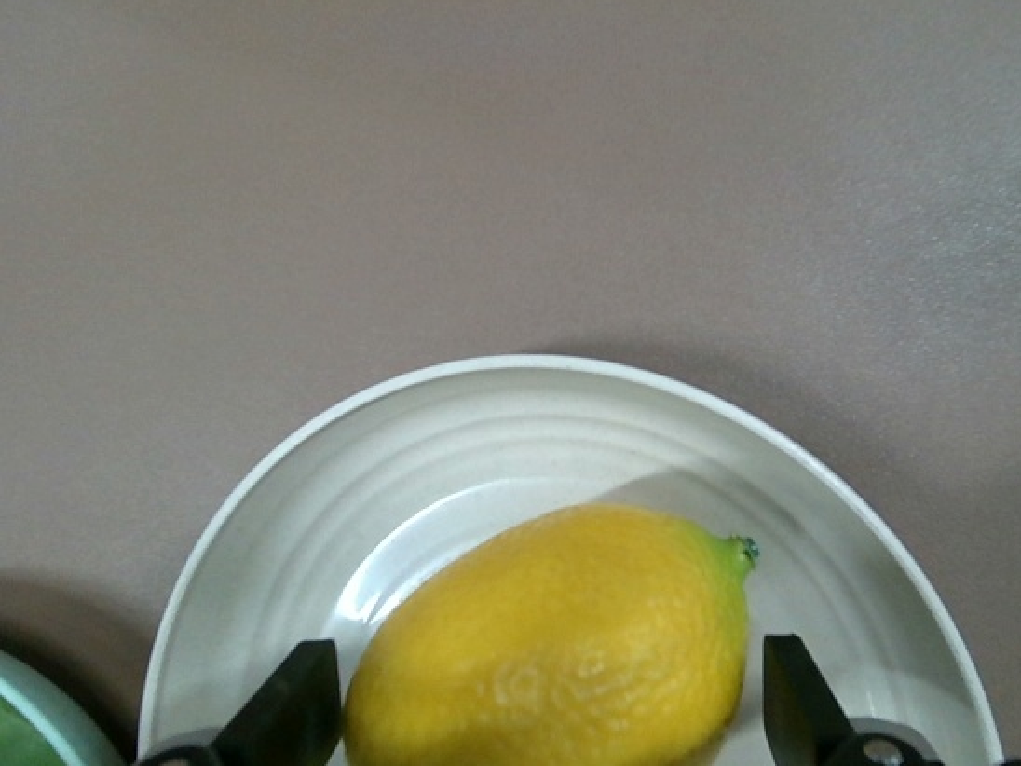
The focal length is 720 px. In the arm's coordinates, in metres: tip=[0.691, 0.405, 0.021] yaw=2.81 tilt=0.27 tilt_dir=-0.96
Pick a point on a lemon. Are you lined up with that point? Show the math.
Lemon: at (552, 688)
Going straight down, the gripper lands at: (553, 647)
Gap right in the image ~ 0.012 m
Gap up in the image ~ 0.006 m, ignoring height (the point only appears below the landing spot because of the viewpoint)
Image right, in the arm's axes = (cos(yaw), sin(yaw)) = (cos(2.81), sin(2.81)) = (-0.946, 0.326)
Image up, in the arm's axes = (-sin(yaw), cos(yaw)) = (-0.326, -0.946)
Move = gap right * image right + gap up * image up = 0.012 * (-0.946, 0.326) + 0.006 * (-0.326, -0.946) = (-0.013, -0.002) m
New position = tip + move = (0.691, 0.405) + (-0.013, -0.002) = (0.678, 0.403) m
Length of the move = sqrt((-0.013)**2 + (-0.002)**2) = 0.013 m
Lined up (within 0.02 m)? 0.013 < 0.02, so yes
